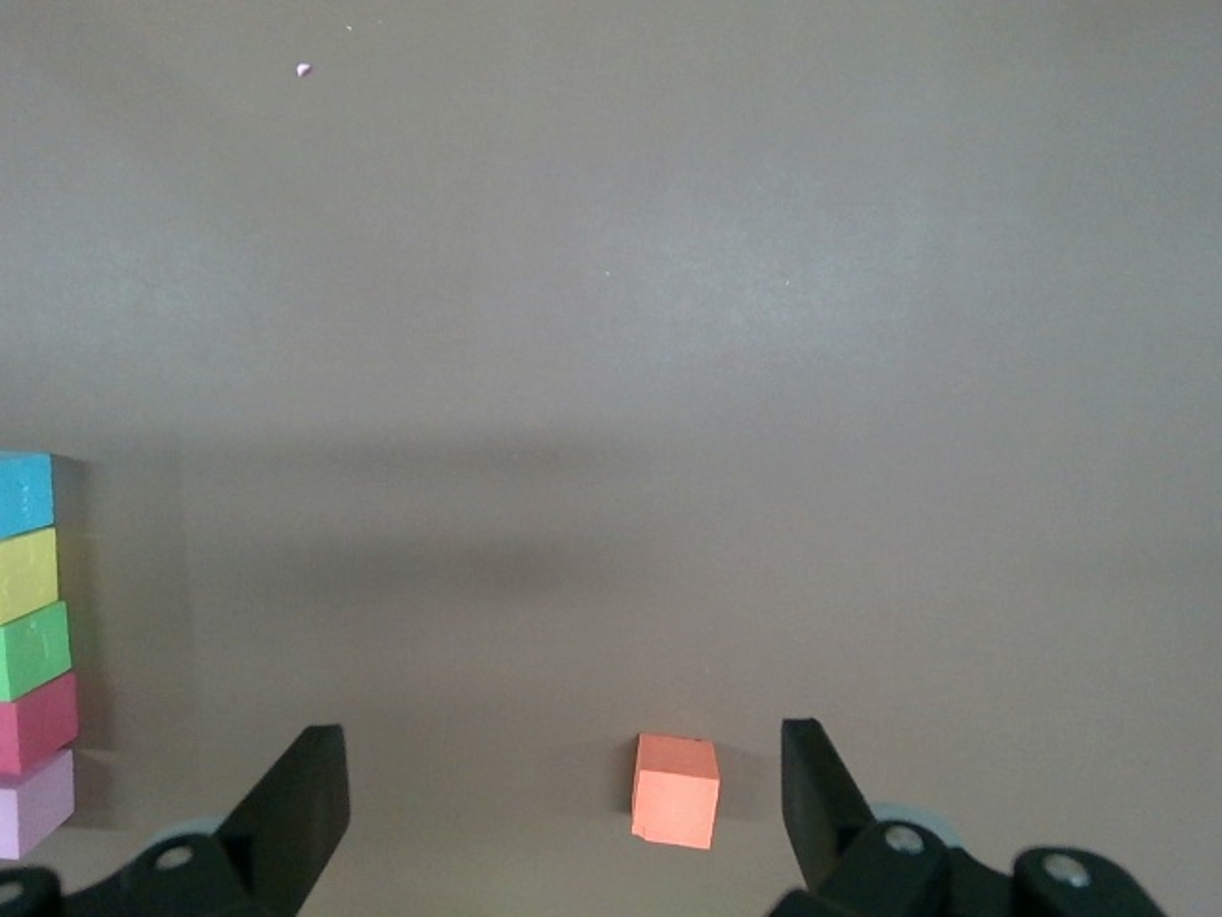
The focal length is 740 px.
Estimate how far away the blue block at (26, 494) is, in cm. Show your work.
Actual span: about 6.1 cm
Opposite edges: (26, 453), (26, 532)
Span in the image = 532 - 453 = 79 px
Distance = focal length * actual span / span in the image = 740 * 6.1 / 79 = 57.1 cm
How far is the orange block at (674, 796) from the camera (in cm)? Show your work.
Actual span: about 7.8 cm
Opposite edges: (670, 843), (681, 739)
Span in the image = sqrt((681 - 670)^2 + (843 - 739)^2) = 105 px
Distance = focal length * actual span / span in the image = 740 * 7.8 / 105 = 55.0 cm
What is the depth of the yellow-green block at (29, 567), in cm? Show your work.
Actual span: about 6.3 cm
Opposite edges: (29, 533), (29, 612)
Span in the image = 612 - 533 = 79 px
Distance = focal length * actual span / span in the image = 740 * 6.3 / 79 = 59.0 cm
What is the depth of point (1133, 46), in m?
0.53
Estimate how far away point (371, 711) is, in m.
0.62
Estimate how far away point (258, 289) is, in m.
0.57
